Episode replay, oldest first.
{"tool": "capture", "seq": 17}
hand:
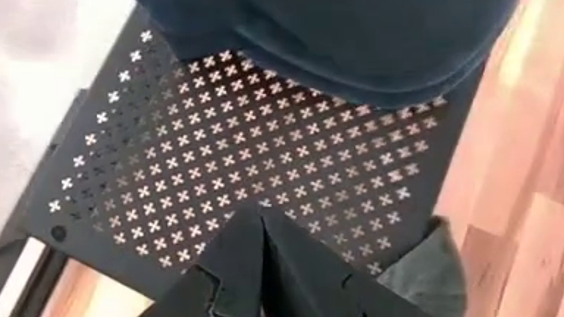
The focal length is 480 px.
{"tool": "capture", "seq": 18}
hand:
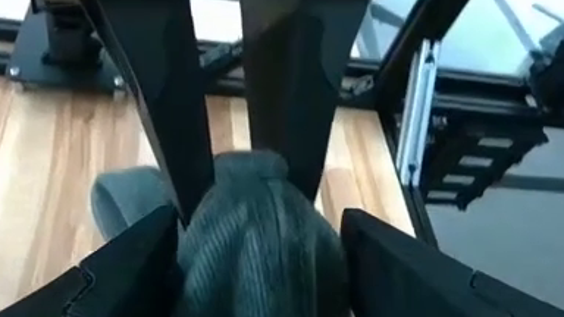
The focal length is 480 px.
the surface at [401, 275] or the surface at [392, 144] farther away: the surface at [392, 144]
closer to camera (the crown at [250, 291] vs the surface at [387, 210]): the crown at [250, 291]
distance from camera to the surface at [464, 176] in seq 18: 71.2 centimeters
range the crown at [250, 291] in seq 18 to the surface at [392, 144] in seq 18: 50.5 centimeters
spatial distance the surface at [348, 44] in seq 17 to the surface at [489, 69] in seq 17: 27.7 centimeters
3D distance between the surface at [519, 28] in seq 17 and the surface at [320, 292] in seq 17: 50.7 centimeters
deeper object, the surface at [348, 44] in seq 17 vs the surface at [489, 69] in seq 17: the surface at [489, 69] in seq 17
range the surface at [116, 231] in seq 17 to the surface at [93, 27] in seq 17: 125.6 centimeters
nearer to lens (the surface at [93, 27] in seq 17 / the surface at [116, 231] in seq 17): the surface at [116, 231] in seq 17
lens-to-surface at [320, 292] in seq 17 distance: 6.9 centimeters
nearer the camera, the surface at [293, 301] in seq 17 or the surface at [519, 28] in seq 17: the surface at [293, 301] in seq 17
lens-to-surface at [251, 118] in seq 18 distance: 12.0 centimeters
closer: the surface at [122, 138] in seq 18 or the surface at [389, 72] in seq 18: the surface at [122, 138] in seq 18
